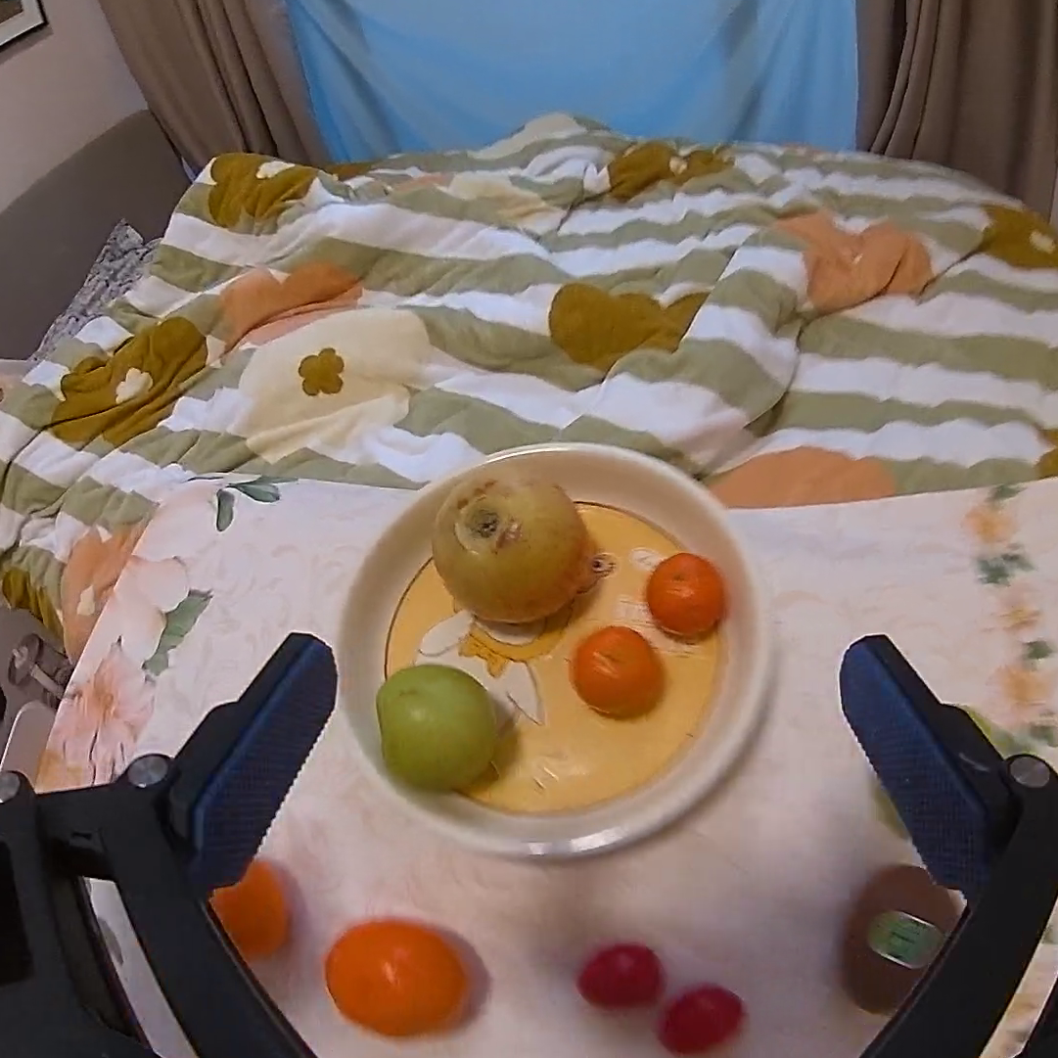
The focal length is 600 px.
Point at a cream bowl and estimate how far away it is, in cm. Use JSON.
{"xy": [747, 586], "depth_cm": 25.2}
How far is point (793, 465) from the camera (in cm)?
51.7
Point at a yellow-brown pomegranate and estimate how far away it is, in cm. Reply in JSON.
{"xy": [510, 553], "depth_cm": 24.6}
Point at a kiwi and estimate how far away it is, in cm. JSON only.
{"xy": [896, 939], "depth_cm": 14.3}
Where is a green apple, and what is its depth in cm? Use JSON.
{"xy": [437, 728], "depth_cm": 21.2}
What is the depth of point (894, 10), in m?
0.801
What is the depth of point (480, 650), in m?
0.279
